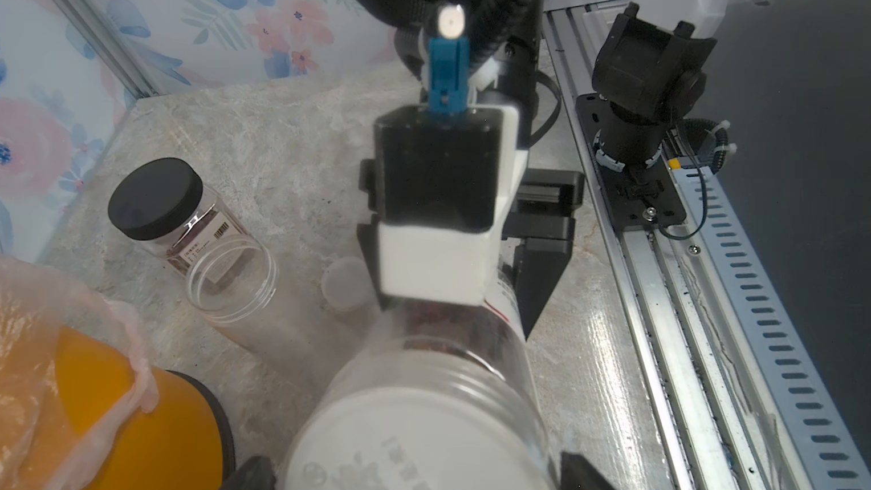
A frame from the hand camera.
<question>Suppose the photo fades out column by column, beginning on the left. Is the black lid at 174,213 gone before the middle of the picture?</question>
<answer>Yes</answer>
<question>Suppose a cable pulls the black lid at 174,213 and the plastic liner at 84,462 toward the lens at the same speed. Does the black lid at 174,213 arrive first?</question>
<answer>No</answer>
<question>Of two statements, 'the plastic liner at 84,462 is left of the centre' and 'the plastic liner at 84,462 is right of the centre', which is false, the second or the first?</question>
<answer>The second</answer>
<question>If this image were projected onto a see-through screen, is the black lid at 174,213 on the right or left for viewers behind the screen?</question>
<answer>Right</answer>
